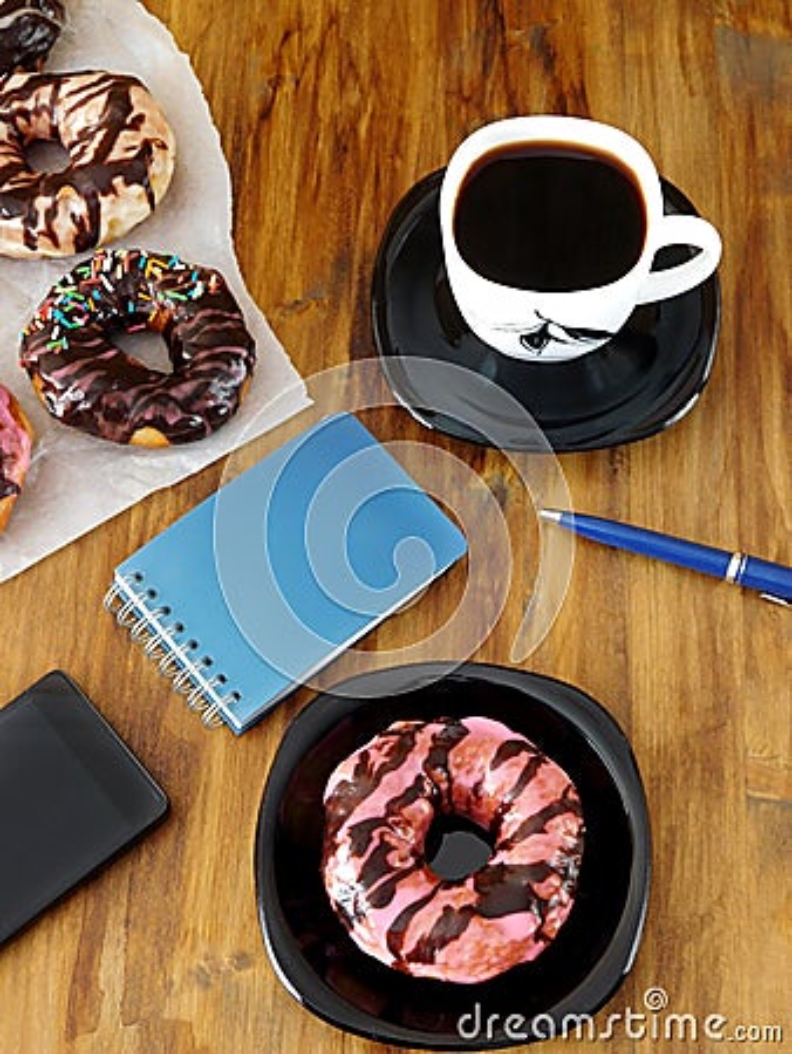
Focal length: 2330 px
What's the distance from my viewpoint to the donut with sprinkles located at x=123, y=378? Use a full sentence.

The donut with sprinkles located at x=123, y=378 lies at roughly 92.7 cm from the camera.

If I drew a straight line from the donut with sprinkles located at x=123, y=378 to the blue spiral notebook located at x=284, y=570, how long would it be? Use a full sentence.

As the crow flies, the donut with sprinkles located at x=123, y=378 to the blue spiral notebook located at x=284, y=570 is 10.5 cm.

How far from the camera would you say the white coffee cup is? Use a full sentence.

Measured from the camera, the white coffee cup is 89.4 cm away.

Estimate depth: the blue spiral notebook. Use a full sentence.

The blue spiral notebook appears at a camera distance of 89.6 cm.

Judging from the image, how far is the black saucer located at x=544, y=389 from pixel x=746, y=279? Use a full sentence.

The direct distance between the black saucer located at x=544, y=389 and pixel x=746, y=279 works out to 10.7 cm.

Please verify whether the lens is less than 200 cm from the pink glazed donut located at x=404, y=872.

yes

Using depth, how far is the white coffee cup located at x=554, y=230 from the pink glazed donut located at x=404, y=872? Use a full sentence.

The distance of the white coffee cup located at x=554, y=230 from the pink glazed donut located at x=404, y=872 is about 25.4 cm.

What is the depth value of the black coffee? Tell me briefly.

The black coffee is at a depth of 89.8 cm.

